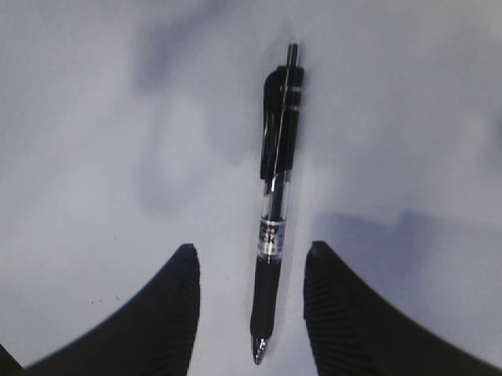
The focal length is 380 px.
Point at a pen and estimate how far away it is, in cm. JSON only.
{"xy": [283, 84], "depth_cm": 16.0}
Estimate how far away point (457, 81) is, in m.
0.160
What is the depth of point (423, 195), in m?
0.171
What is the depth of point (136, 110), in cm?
18.1
